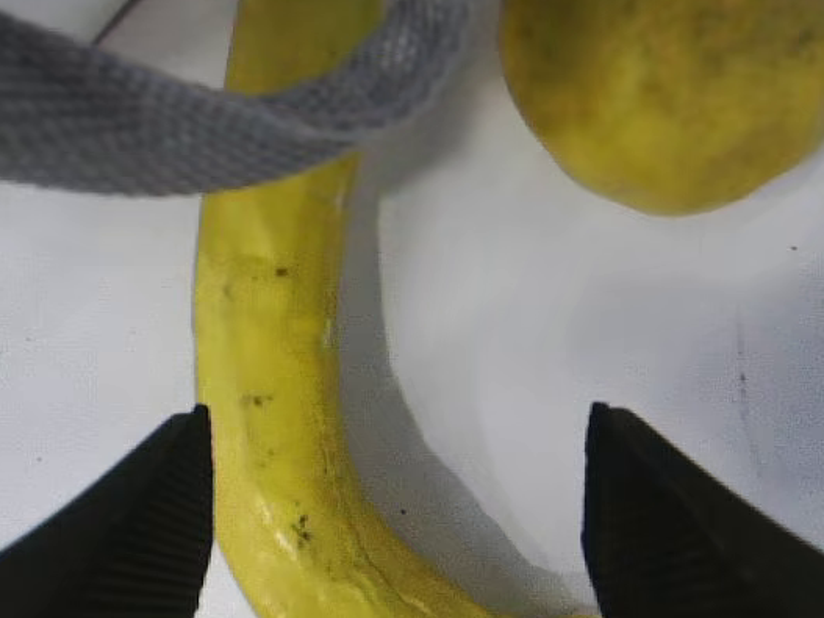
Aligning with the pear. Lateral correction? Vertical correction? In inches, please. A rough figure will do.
2 to the right; 2 up

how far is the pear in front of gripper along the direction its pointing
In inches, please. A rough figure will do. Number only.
2

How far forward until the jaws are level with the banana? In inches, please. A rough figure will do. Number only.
2

